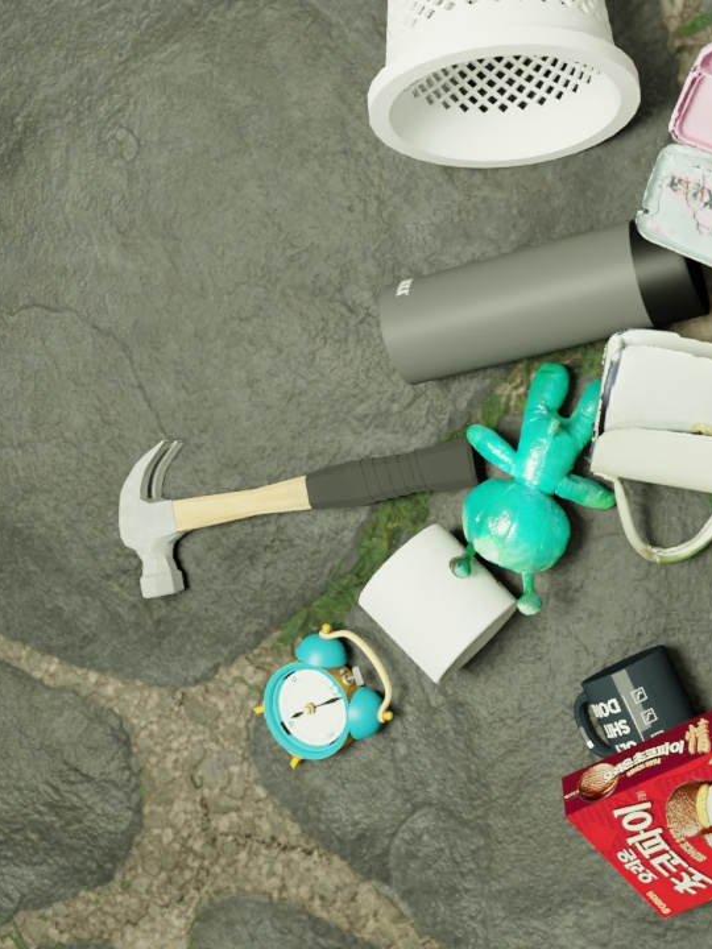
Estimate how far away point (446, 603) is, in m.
0.928
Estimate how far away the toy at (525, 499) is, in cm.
93.9
